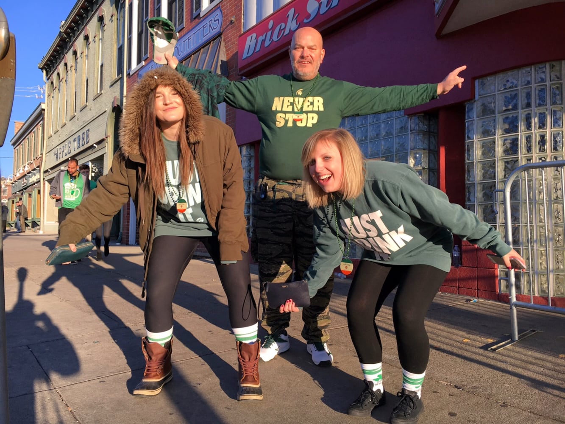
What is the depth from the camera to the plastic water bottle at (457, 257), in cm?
572.3
